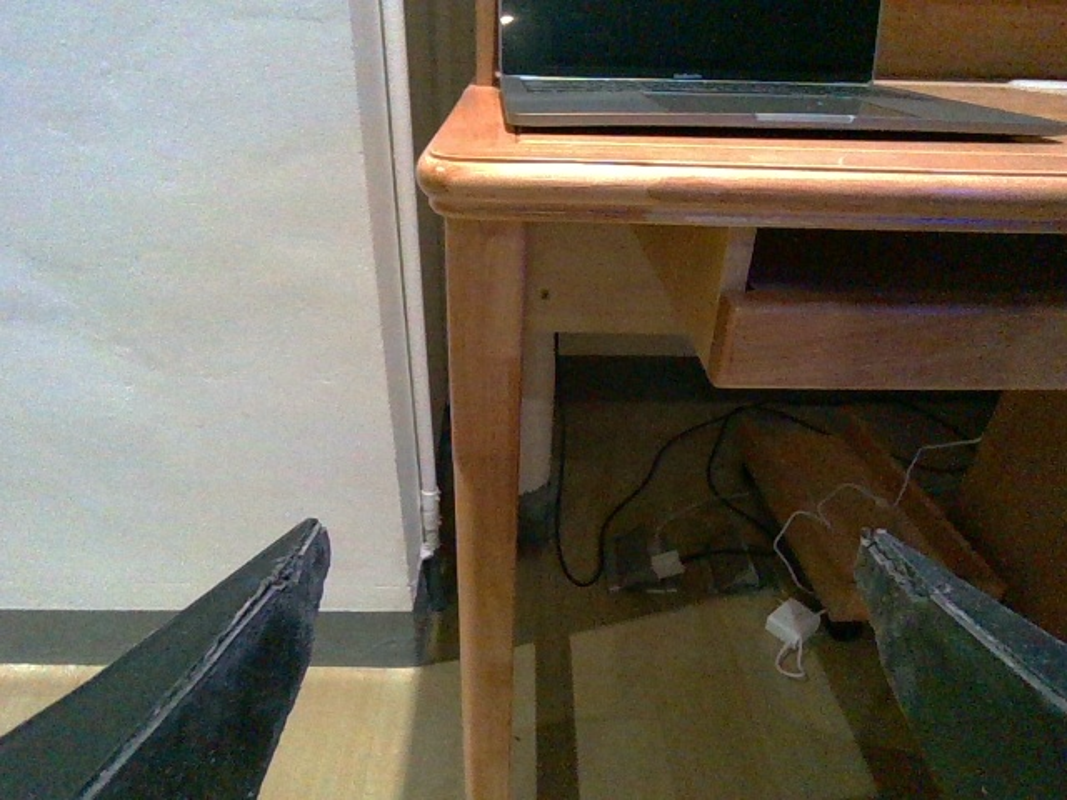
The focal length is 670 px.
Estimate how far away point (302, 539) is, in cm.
9.2
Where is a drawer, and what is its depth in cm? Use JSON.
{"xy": [882, 334], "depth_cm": 32.0}
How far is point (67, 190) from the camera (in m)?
0.576
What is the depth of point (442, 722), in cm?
86.3
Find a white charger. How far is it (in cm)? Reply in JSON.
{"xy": [789, 627], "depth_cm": 98.1}
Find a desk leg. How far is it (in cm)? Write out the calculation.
Pixel: (490, 500)
Endpoints: (455, 510), (517, 510)
Apparent size = 517 - 455 = 62 px
Real size ≈ 3.7 cm
Distance from the camera = focal length * real size / apparent size = 670 * 3.7 / 62 = 40.0 cm
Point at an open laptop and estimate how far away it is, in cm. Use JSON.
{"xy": [732, 67], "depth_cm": 52.7}
